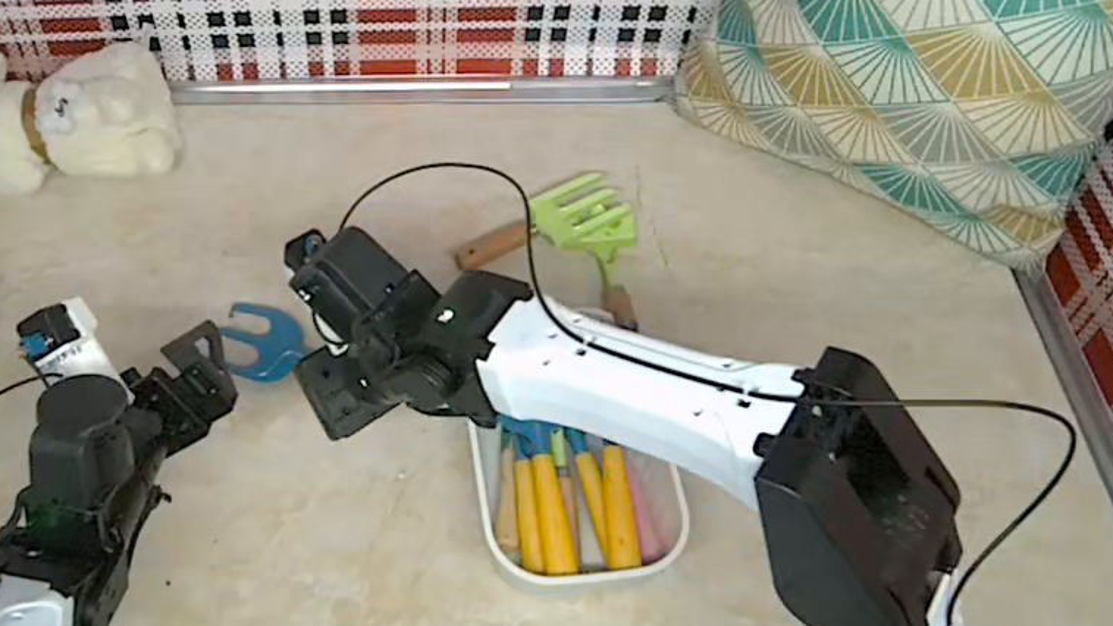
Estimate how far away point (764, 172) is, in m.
1.168
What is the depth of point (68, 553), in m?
0.674
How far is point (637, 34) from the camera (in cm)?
126.2
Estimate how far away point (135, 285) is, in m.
1.083
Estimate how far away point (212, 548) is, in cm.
90.5
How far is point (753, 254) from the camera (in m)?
1.095
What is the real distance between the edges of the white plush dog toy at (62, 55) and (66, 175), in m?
0.126
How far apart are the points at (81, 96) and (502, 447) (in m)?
0.538
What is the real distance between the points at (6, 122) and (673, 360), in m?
0.776
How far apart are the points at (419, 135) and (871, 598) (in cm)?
81.3
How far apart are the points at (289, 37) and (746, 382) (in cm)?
83.0
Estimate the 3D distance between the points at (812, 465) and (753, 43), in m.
0.659
